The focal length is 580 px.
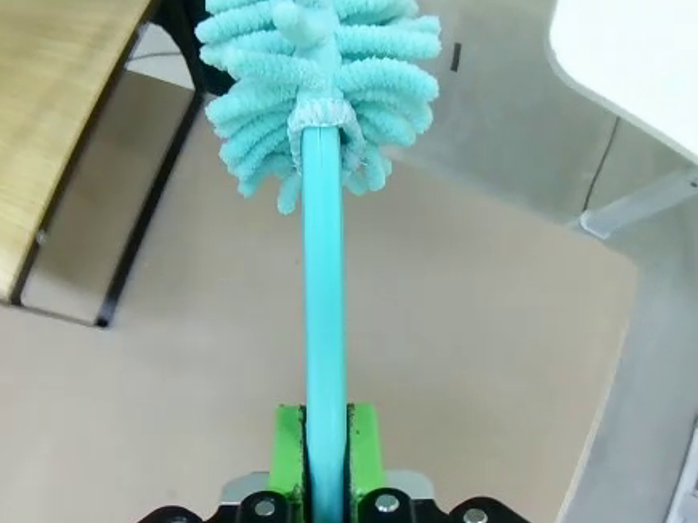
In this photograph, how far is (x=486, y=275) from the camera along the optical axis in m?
0.451

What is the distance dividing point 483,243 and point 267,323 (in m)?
0.181

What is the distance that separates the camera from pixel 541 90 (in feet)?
4.776

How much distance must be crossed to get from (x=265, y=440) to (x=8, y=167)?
26.3 cm

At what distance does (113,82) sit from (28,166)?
64 mm

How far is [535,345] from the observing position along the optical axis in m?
0.447

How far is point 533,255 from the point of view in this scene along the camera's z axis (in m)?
0.458

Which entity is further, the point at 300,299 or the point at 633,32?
the point at 633,32

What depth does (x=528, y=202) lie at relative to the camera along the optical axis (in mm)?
1395

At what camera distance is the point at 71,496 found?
38.8 cm

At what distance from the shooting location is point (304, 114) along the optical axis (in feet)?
0.439

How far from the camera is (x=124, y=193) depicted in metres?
0.430

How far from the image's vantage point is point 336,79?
136 mm

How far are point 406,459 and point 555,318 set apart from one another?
0.540ft

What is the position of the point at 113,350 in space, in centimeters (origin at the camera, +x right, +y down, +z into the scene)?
(-17.8, 6.8, 41.1)

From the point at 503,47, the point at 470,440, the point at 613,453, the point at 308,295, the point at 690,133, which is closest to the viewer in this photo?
the point at 308,295

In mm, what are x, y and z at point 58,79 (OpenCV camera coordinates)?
(-155, -100, 276)

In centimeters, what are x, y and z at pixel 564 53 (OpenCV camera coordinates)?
(20.4, -19.3, 49.5)

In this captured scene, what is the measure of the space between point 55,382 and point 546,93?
1.409 meters

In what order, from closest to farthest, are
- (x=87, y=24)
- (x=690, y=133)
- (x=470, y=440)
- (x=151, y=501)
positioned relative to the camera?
(x=87, y=24) → (x=151, y=501) → (x=470, y=440) → (x=690, y=133)

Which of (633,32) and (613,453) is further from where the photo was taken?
(613,453)

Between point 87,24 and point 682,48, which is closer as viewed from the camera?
point 87,24

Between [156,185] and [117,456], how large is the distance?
0.213m
